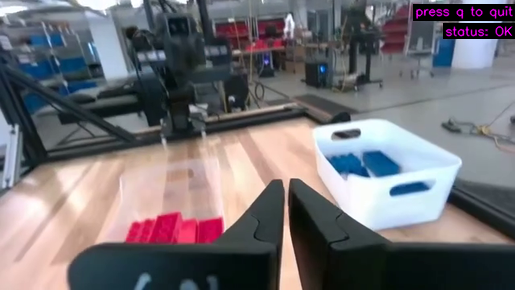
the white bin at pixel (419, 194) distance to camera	31 cm
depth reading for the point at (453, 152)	239 cm
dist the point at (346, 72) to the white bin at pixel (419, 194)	519 cm
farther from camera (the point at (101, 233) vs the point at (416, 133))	the point at (416, 133)
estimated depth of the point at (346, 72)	506 cm
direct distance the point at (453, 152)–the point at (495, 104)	176 cm
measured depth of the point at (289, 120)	78 cm
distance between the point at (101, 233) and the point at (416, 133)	317 cm
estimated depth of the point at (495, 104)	340 cm
